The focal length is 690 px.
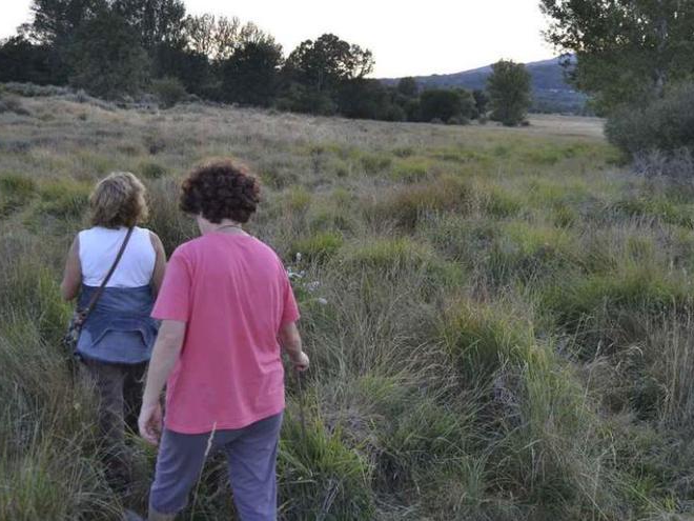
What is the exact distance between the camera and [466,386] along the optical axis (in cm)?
411

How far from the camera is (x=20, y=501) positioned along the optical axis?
2.66m

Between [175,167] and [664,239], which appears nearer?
[664,239]

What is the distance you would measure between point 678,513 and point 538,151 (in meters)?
19.2

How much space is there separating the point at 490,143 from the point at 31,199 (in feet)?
55.3

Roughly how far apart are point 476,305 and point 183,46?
62.0 m

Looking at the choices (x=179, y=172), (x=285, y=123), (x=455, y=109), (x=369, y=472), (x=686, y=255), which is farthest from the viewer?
(x=455, y=109)

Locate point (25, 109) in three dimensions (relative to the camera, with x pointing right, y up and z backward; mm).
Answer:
(-12228, 5728, -26793)

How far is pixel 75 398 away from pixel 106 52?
46.2 meters

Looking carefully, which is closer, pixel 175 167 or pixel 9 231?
pixel 9 231

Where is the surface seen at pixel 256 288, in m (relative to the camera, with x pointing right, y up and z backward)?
(-0.34, -0.11, -2.60)

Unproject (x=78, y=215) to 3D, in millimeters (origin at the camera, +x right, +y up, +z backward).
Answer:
(-3273, 551, -8557)

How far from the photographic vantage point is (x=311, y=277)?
5476mm

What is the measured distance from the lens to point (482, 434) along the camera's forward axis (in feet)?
12.3

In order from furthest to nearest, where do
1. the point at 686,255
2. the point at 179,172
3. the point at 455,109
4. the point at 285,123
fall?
the point at 455,109, the point at 285,123, the point at 179,172, the point at 686,255

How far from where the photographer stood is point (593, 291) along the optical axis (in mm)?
5354

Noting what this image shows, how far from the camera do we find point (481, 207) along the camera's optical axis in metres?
8.42

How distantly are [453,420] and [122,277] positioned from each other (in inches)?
73.6

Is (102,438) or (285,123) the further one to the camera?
(285,123)

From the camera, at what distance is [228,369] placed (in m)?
2.57

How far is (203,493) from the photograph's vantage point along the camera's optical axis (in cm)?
321

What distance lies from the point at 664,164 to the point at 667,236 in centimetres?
589

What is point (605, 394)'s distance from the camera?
416 centimetres
